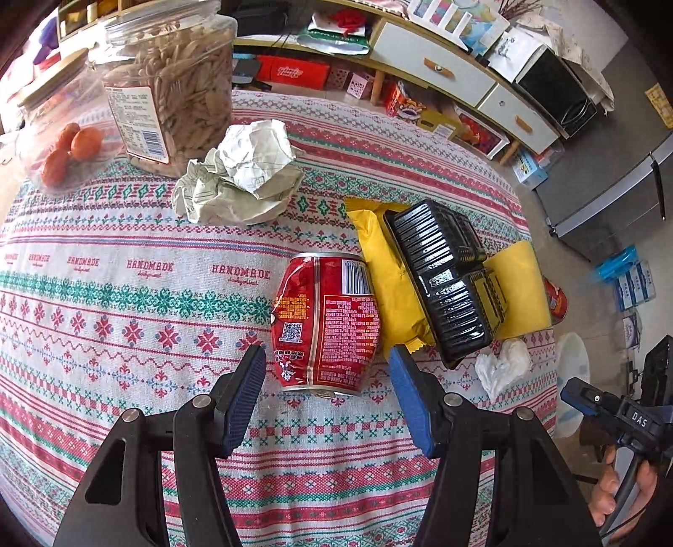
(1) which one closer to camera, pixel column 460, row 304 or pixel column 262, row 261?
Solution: The closer one is pixel column 460, row 304.
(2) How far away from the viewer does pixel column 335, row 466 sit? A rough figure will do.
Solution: Somewhere near 15 cm.
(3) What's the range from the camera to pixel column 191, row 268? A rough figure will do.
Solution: Close to 17 cm.
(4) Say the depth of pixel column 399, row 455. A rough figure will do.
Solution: Its depth is about 16 cm.
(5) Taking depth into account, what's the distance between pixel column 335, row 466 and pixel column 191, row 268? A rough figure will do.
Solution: Just about 17 cm.
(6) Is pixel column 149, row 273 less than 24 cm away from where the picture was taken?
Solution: yes
